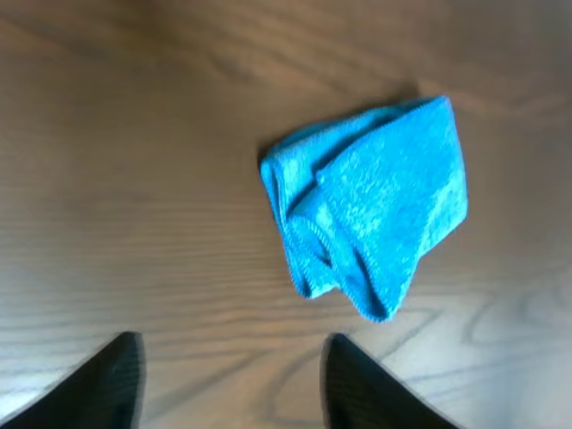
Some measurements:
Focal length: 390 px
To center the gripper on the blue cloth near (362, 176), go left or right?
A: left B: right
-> B
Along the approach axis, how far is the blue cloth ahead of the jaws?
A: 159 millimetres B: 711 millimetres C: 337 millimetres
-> A
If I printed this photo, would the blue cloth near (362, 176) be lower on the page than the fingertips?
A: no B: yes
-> A
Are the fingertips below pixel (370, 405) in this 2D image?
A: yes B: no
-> B
